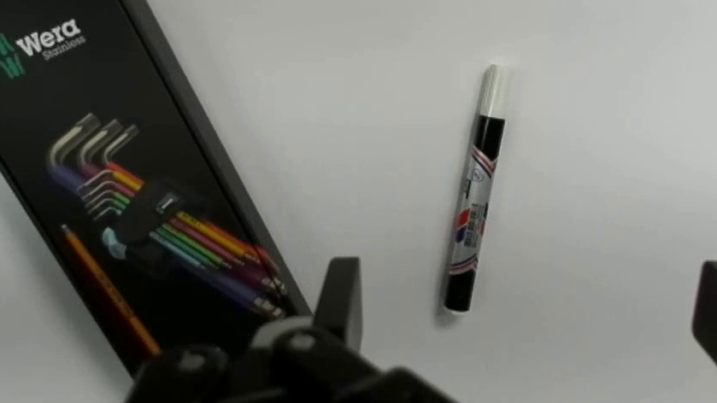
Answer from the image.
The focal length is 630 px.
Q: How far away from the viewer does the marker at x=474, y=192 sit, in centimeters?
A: Roughly 35.3 centimeters from the viewpoint.
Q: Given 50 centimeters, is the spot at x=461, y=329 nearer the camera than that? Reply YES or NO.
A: YES
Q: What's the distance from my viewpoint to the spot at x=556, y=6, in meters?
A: 0.338 meters.
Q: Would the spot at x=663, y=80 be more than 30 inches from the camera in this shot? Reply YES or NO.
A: NO
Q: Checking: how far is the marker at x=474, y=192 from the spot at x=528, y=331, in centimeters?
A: Close to 10.0 centimeters.
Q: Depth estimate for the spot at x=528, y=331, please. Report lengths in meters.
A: It's about 0.383 meters away.
